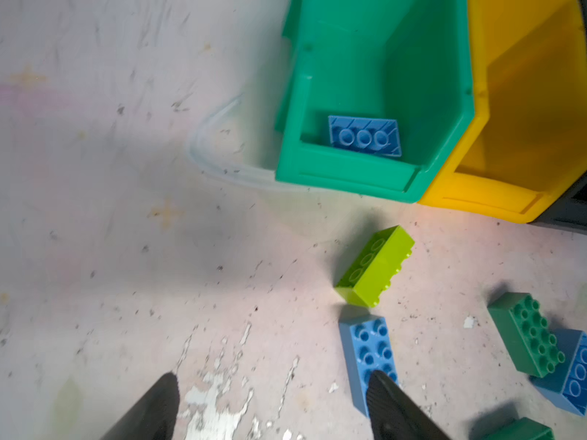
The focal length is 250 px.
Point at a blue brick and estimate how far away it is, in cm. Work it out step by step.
Position in the image: (364, 135)
Edge pixels: (329, 134), (398, 138)
Span in pixels = sqrt((398 - 329)**2 + (138 - 134)**2) = 69 px
Physical span ~ 6.2 cm
Depth = focal length * physical span / span in pixels = 250 * 6.2 / 69 = 22.5 cm
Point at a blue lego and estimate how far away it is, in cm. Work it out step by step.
Position in the image: (362, 332)
Edge pixels: (347, 369), (393, 360)
Span in pixels = sqrt((393 - 347)**2 + (369 - 360)**2) = 47 px
Physical span ~ 3.6 cm
Depth = focal length * physical span / span in pixels = 250 * 3.6 / 47 = 19.1 cm
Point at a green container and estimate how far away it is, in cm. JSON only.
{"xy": [381, 57], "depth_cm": 24.8}
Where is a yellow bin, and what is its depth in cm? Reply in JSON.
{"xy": [523, 153], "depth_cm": 23.1}
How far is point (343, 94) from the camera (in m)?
0.23
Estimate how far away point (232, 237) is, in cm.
19.9
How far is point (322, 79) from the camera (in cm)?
23.2
